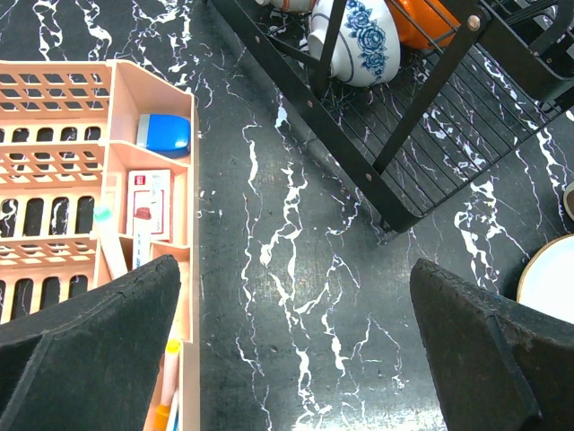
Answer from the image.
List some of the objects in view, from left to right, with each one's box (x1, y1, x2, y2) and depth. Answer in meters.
1. white red box: [126, 170, 171, 241]; 0.354 m
2. white tube: [132, 207, 152, 269]; 0.294 m
3. blue floral white cup: [308, 0, 401, 87]; 0.372 m

